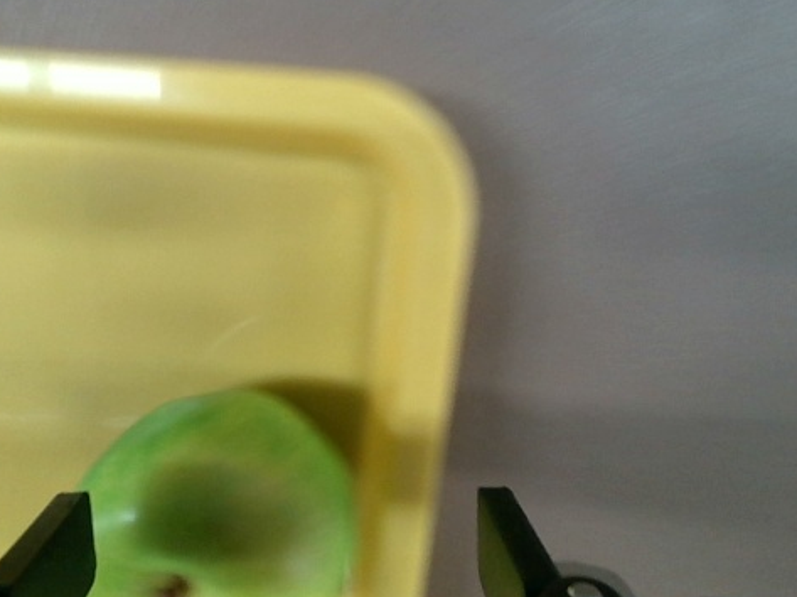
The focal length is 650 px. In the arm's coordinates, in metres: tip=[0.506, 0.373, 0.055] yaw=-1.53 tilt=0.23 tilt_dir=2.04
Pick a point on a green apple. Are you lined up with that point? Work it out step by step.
Green apple: pixel (228, 528)
Where the gripper would land: (286, 501)
Offset right in the picture ≈ -0.013 m
Offset up in the picture ≈ -0.003 m
Picture right, in the arm's axes = (cos(yaw), sin(yaw)) = (cos(-1.53), sin(-1.53)) = (0.041, -0.999)
Picture up, in the arm's axes = (-sin(yaw), cos(yaw)) = (0.999, 0.041)
Move = offset right · picture right + offset up · picture up = -0.013 · (0.041, -0.999) + (-0.003) · (0.999, 0.041) = (-0.004, 0.013) m
Target = tip + move = (0.506, 0.373) + (-0.004, 0.013) = (0.502, 0.386) m
Distance to move = √((-0.004)² + 0.013²) = 0.014 m
Lined up (within 0.02 m)? 0.014 < 0.02, so yes
